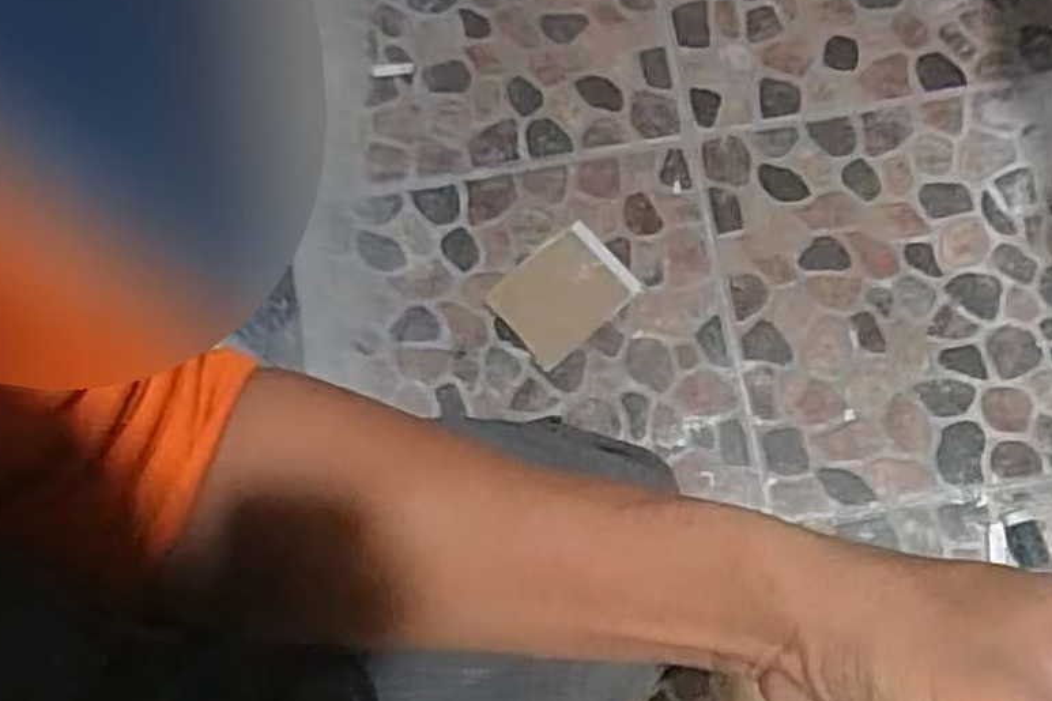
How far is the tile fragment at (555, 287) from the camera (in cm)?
77.1
